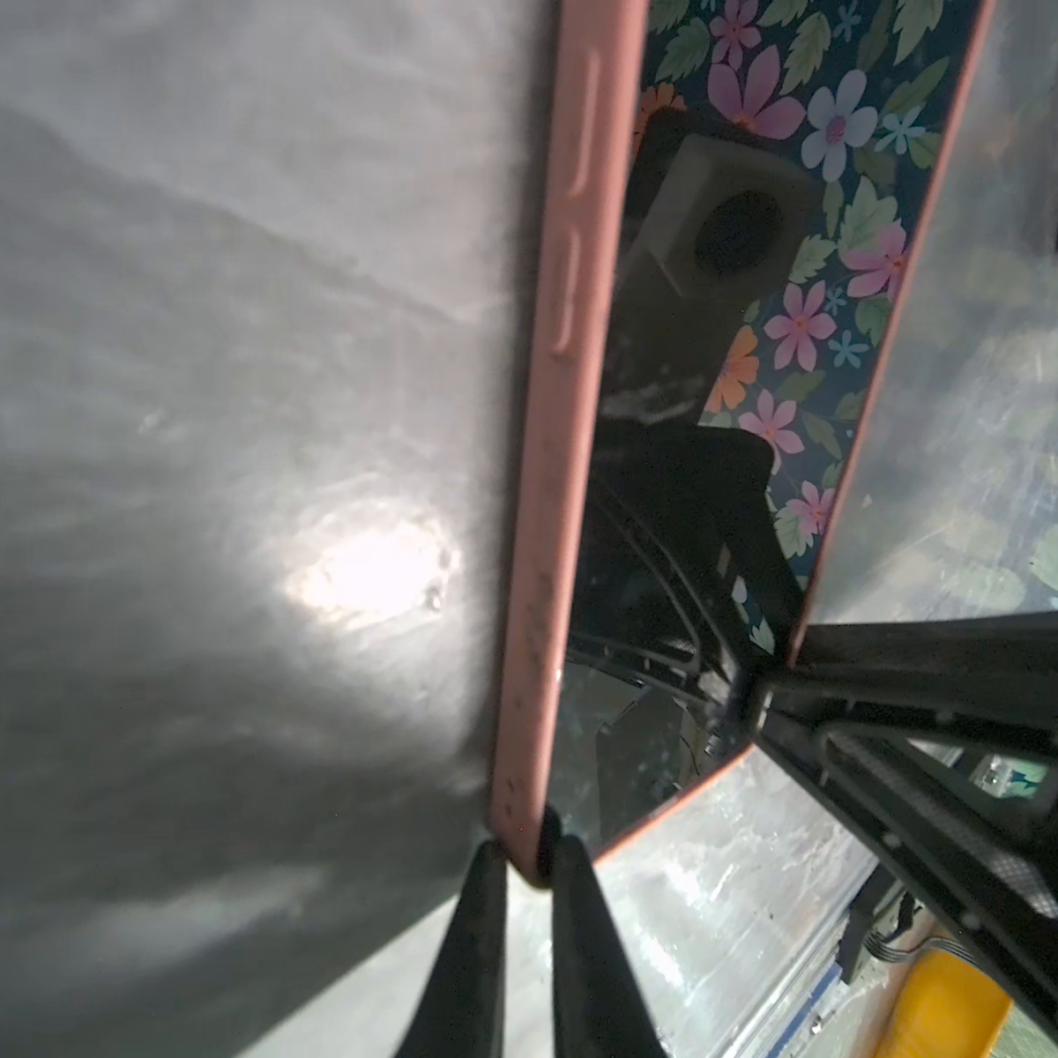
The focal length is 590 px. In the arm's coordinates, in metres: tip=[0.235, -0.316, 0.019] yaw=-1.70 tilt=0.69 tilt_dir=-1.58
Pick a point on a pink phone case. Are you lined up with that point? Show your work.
Pink phone case: pixel (600, 34)
Spot straight below the gripper: (501, 844)
Gap right in the image ≈ 0.005 m
Gap up in the image ≈ 0.102 m
Image right, in the arm's axes = (cos(yaw), sin(yaw)) = (cos(-1.70), sin(-1.70)) = (-0.129, -0.992)
Image up, in the arm's axes = (-sin(yaw), cos(yaw)) = (0.992, -0.129)
Move = gap right × image right + gap up × image up = 0.005 × (-0.129, -0.992) + 0.102 × (0.992, -0.129) = (0.101, -0.018) m
Goal = tip + move = (0.235, -0.316) + (0.101, -0.018) = (0.336, -0.334) m
Distance to move = √(0.101² + (-0.018)²) = 0.103 m
Lined up (within 0.02 m)? 0.103 ≥ 0.02, so no
